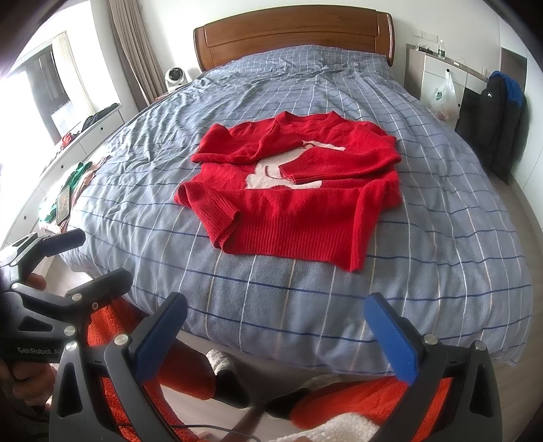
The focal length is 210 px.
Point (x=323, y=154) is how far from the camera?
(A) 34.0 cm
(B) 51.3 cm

(A)

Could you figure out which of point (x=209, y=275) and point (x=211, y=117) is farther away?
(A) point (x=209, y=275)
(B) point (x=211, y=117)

(B)

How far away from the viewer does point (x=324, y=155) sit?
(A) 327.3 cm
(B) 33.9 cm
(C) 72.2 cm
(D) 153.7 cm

(B)

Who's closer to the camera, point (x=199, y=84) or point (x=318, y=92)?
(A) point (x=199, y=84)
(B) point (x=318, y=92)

(B)

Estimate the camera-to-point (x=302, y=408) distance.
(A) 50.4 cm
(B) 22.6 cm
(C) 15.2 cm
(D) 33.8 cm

(D)

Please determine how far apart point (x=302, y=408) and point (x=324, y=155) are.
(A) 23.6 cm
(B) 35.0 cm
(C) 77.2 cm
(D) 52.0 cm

(D)

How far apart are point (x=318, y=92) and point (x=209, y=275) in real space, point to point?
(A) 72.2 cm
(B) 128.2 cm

(A)

